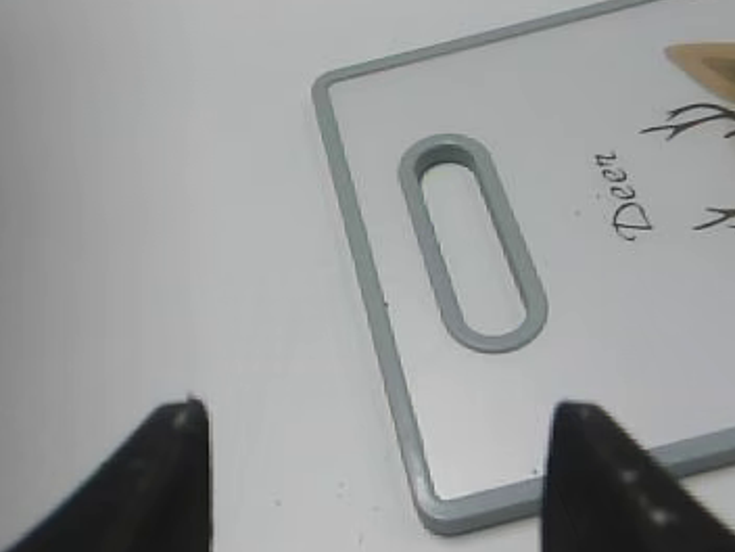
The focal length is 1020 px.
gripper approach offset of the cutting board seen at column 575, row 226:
27.4 centimeters
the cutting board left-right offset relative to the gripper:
right 8.1 centimeters
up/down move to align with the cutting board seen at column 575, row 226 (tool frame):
down 7.5 centimeters
